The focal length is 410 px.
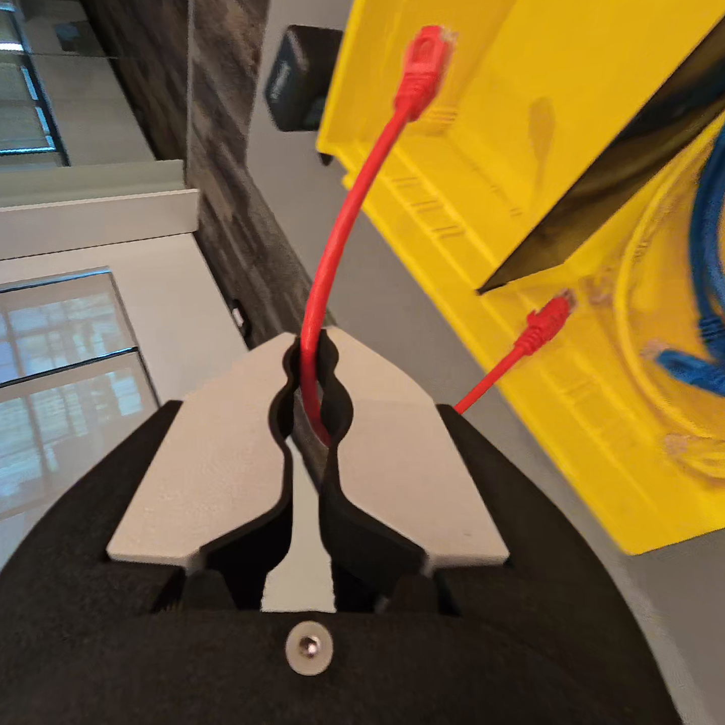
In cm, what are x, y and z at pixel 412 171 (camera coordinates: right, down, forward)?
(3.1, -12.7, 27.8)

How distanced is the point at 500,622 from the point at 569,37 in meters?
0.289

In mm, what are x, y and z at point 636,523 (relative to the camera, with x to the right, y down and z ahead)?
(116, 70, 192)

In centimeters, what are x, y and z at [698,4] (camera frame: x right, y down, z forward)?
(14.3, -15.5, 19.5)

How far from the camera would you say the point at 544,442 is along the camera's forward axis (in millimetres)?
202

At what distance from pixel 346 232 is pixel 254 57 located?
221.8cm

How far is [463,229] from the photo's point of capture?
0.260 meters

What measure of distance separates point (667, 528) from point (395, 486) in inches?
7.06

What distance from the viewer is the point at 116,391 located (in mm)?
2501

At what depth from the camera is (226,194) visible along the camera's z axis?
254.2cm

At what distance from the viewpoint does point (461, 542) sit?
6.8cm

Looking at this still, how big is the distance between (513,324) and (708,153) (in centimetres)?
10.9

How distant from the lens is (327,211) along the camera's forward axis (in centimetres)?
45.5

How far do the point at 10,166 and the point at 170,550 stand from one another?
176.27 inches

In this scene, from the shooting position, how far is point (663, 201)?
0.220m

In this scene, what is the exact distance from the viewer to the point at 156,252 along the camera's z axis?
303.4 centimetres

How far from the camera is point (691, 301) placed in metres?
0.230
